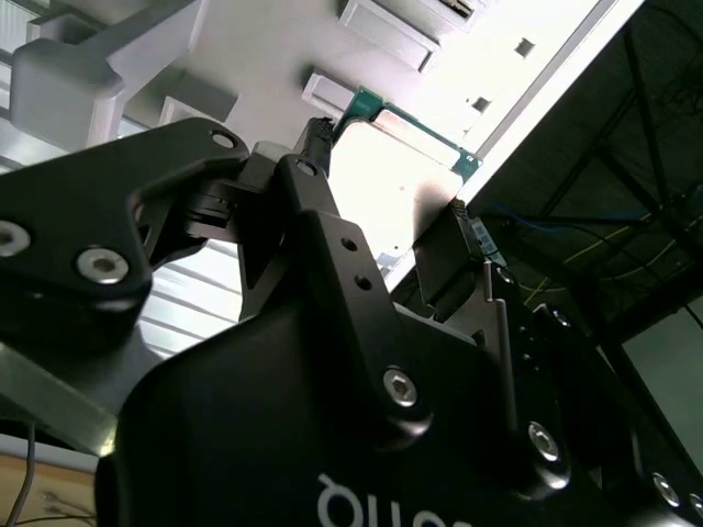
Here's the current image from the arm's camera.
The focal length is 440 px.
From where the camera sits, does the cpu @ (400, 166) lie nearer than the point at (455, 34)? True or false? True
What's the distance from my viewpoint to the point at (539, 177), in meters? It's roughly 1.190 meters from the lens.
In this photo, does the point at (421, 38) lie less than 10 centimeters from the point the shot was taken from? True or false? False
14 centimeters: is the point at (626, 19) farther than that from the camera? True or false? True
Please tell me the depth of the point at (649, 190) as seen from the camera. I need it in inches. I'd estimate 47.7 inches.
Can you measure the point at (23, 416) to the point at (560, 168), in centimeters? 129.8 centimeters
